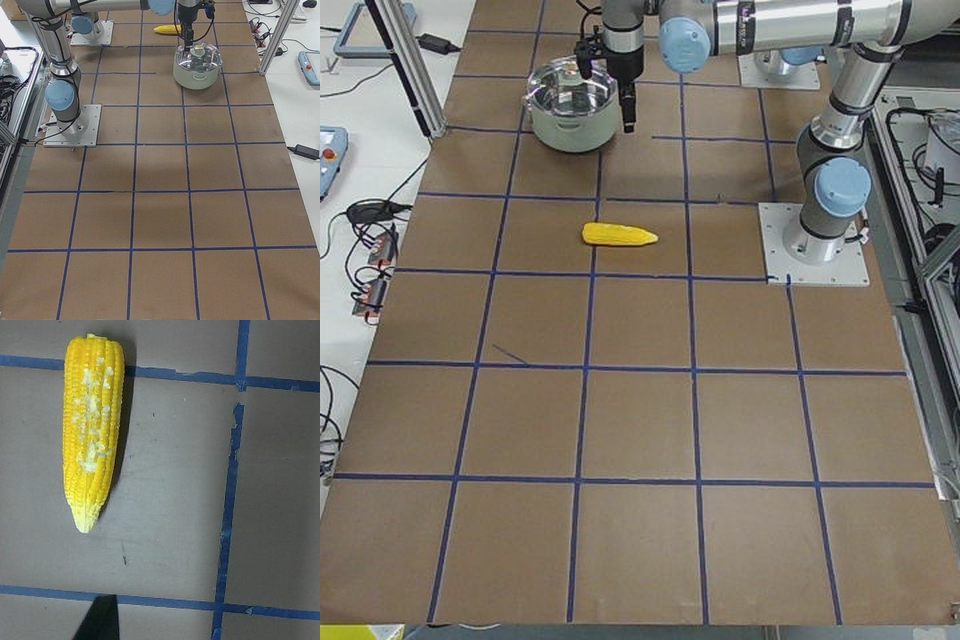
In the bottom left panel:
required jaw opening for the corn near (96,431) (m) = 0.049
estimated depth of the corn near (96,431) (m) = 0.360
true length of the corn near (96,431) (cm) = 18.2
